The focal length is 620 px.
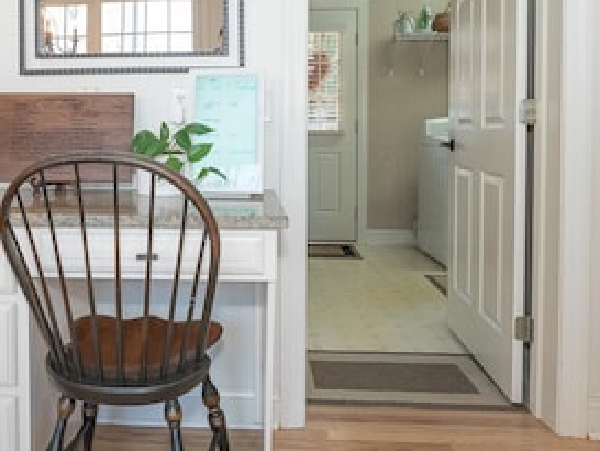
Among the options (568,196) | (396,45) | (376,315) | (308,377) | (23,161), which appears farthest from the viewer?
(396,45)

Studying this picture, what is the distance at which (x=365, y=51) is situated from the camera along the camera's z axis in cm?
527

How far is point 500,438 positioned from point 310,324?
3.96ft

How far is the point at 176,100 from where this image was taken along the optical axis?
1.95 metres

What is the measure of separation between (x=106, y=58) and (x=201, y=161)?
1.71 ft

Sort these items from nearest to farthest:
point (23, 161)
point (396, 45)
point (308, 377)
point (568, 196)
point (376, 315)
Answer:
1. point (23, 161)
2. point (568, 196)
3. point (308, 377)
4. point (376, 315)
5. point (396, 45)

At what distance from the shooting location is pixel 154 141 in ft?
5.51

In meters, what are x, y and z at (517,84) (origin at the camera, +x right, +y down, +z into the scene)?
(0.75, -0.51, 2.31)

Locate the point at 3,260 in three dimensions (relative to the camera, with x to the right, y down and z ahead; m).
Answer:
(-0.75, 0.09, 1.48)

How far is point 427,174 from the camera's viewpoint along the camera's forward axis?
5034 millimetres

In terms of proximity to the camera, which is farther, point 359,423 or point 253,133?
point 359,423

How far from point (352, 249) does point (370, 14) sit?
1.98m

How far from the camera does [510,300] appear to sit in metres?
2.45

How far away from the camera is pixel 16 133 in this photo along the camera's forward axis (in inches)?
71.8

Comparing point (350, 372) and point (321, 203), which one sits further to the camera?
point (321, 203)

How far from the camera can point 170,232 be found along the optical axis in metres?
1.52

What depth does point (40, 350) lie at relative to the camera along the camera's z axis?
1615 millimetres

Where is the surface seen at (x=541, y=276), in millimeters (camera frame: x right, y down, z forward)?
(792, 150, 2296)

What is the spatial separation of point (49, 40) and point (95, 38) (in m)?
0.16

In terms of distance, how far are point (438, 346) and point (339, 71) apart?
292cm

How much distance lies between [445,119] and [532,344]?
302 centimetres

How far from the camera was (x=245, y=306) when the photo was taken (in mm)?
2112

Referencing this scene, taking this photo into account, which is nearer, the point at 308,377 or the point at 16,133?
the point at 16,133
